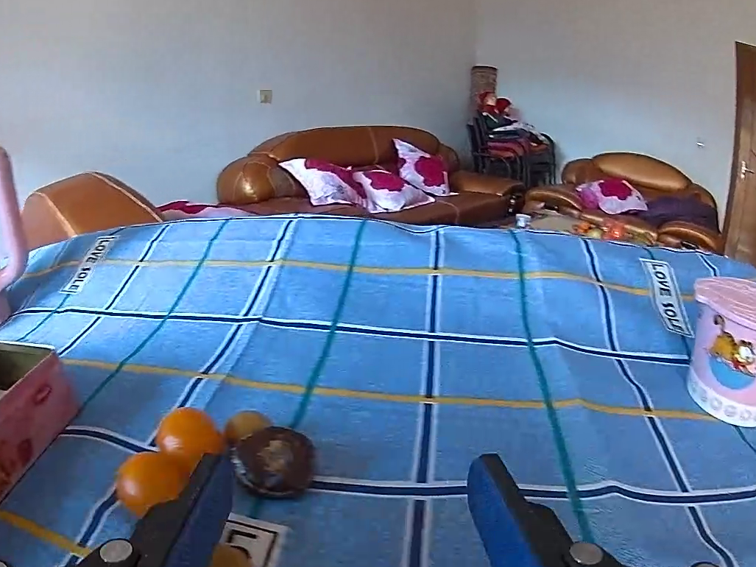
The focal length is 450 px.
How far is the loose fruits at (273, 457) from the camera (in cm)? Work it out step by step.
True span ≈ 3.6 cm
Edges: (273, 425), (273, 498)
Span in the image = 498 - 425 = 73 px
Depth = focal length * true span / span in the image = 450 * 3.6 / 73 = 22.2 cm
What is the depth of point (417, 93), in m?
3.39
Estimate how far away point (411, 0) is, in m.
3.00
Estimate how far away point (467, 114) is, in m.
3.91
